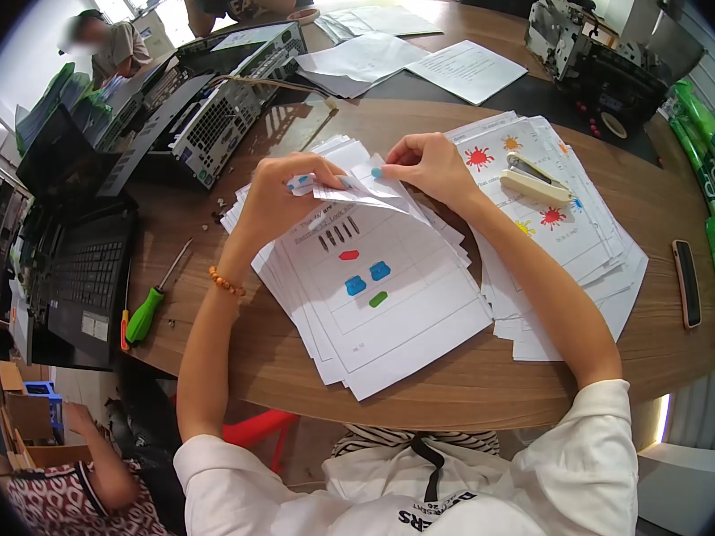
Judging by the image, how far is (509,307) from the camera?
252 mm

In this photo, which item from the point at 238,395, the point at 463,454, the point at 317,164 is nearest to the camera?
the point at 317,164

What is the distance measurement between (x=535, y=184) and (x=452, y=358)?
20.9 cm

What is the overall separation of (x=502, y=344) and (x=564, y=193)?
185 mm

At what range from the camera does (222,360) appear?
9.46 inches

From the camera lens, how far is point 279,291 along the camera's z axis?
27.8 centimetres

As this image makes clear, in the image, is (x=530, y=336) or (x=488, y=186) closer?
(x=530, y=336)

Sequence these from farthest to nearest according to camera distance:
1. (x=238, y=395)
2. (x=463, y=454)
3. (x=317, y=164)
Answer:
(x=463, y=454)
(x=238, y=395)
(x=317, y=164)

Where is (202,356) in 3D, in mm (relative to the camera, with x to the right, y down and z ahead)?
(-147, 83, 224)

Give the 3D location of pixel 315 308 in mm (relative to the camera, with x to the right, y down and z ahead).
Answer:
(-41, 39, 266)

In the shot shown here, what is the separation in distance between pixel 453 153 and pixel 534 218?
0.121 m

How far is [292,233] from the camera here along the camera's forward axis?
291 millimetres

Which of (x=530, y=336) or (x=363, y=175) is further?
(x=363, y=175)

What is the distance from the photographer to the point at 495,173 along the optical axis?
0.941 feet

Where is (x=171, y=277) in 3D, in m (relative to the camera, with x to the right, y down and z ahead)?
(-0.252, 0.012, 0.311)

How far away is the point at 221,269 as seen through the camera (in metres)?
0.233

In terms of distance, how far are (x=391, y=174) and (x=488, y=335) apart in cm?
19.4

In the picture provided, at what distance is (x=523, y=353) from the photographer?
9.36 inches

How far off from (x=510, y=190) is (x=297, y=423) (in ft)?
3.333

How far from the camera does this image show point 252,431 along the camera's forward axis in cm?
62.3

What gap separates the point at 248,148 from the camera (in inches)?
14.27

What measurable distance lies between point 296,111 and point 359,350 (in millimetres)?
357
